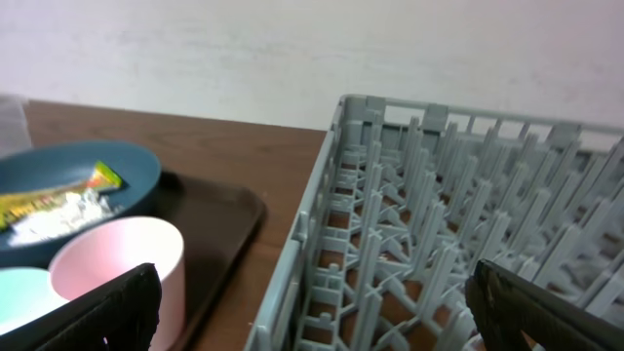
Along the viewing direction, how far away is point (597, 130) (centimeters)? About 41.9 centimeters
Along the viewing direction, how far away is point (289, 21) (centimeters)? About 51.0 centimeters
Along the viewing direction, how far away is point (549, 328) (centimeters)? About 6.5 centimeters
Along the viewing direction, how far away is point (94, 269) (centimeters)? About 22.1 centimeters
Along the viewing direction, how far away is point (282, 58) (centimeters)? About 54.1 centimeters
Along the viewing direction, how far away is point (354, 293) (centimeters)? About 26.8 centimeters
